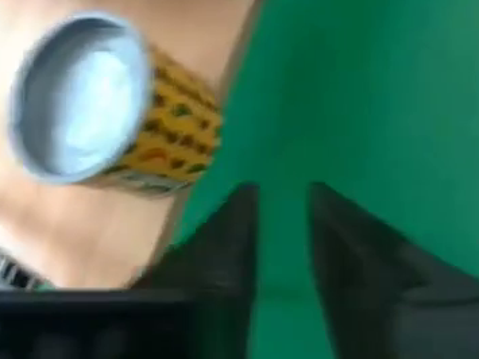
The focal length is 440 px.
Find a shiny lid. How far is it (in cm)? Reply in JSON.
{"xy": [81, 87], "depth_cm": 15.3}
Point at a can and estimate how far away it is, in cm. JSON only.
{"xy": [114, 119], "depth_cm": 14.2}
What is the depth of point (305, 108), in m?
0.330
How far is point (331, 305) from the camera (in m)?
0.085
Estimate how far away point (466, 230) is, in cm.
26.9
